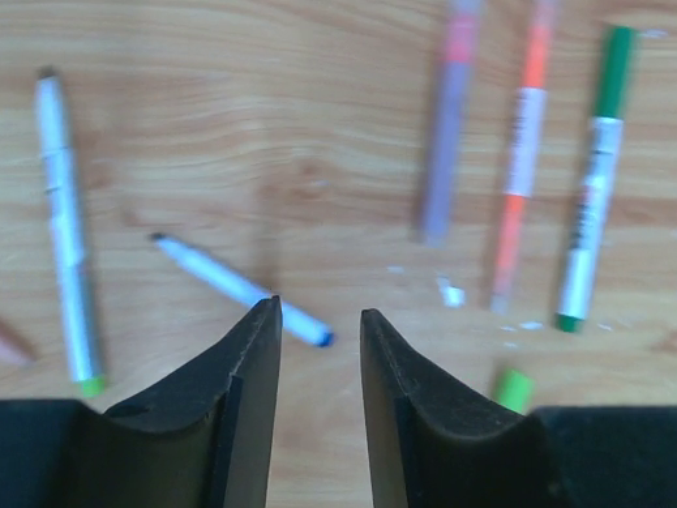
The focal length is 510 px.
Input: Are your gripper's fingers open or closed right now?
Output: Open
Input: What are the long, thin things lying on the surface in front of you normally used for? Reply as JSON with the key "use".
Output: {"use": "writing or drawing"}
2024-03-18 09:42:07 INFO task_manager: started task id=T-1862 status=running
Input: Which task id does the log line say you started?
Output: The log line gives the task id as T-1862.
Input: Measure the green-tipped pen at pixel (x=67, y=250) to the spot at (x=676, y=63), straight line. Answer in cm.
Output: about 29.2 centimetres
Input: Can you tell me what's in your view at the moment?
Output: Several pens or markers in blue, purple, orange-red and green are scattered on a wood-grain surface, with two black gripper fingers at the bottom of the view.
